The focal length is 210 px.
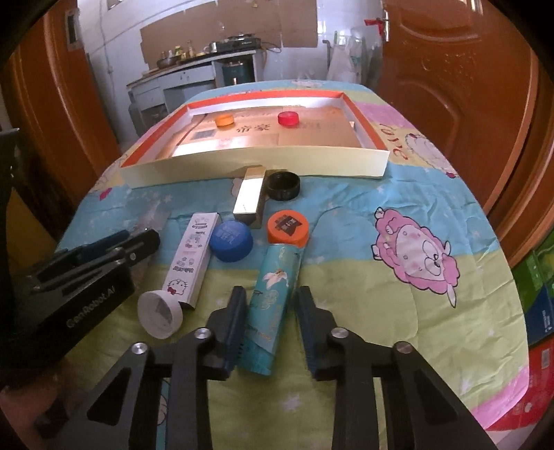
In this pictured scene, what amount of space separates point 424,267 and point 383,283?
0.130ft

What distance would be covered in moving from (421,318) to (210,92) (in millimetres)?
704

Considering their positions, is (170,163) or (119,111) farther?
(119,111)

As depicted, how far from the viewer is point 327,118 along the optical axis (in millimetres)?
280

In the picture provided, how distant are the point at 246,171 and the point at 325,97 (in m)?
0.245

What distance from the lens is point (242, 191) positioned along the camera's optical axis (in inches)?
6.64

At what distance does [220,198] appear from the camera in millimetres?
190

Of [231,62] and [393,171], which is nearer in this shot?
[393,171]

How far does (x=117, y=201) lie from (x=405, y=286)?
0.996ft

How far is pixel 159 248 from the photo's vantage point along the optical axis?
16.2cm

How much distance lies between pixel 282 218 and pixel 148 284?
0.113 meters

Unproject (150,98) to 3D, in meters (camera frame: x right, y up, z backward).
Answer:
(-1.085, 1.238, -1.371)

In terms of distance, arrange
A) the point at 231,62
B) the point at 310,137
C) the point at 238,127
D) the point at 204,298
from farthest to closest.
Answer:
the point at 231,62 > the point at 238,127 > the point at 310,137 > the point at 204,298

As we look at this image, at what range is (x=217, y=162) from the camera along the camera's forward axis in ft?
0.635

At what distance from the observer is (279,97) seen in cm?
32.2

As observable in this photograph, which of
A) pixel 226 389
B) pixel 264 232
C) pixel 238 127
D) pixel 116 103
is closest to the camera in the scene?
pixel 226 389

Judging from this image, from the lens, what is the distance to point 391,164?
207mm

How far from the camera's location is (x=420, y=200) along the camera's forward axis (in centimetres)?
16.9

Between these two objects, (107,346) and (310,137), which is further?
(310,137)

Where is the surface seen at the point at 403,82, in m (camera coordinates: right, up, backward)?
(0.529, 0.624, -0.571)

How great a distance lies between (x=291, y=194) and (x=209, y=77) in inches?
67.77

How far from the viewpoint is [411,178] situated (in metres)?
0.191

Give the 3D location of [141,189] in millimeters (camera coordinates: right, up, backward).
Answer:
(-159, 58, -219)
